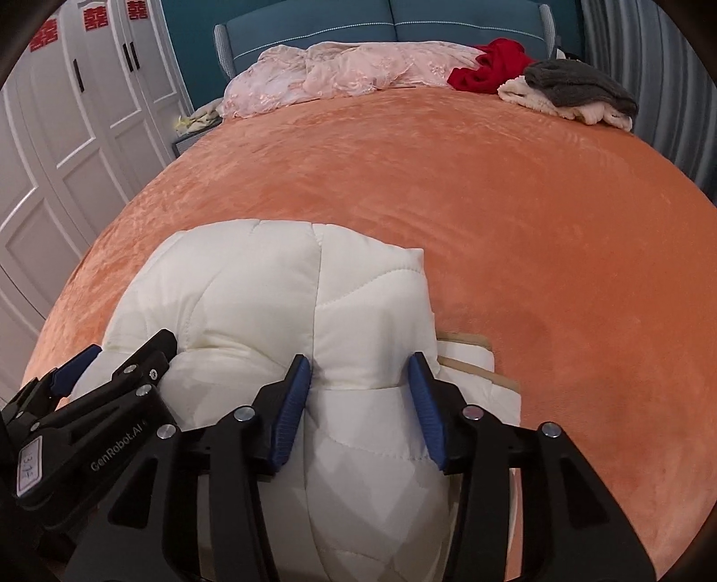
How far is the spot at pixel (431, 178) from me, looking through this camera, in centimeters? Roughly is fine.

31 centimeters.

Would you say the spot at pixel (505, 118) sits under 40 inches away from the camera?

Yes.

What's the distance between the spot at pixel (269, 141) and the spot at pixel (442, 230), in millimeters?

507 millimeters.

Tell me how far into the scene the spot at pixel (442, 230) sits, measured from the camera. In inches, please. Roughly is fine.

9 inches.

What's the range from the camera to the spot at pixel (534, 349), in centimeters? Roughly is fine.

15 centimeters.

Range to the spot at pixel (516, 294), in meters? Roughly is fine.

0.18 meters.

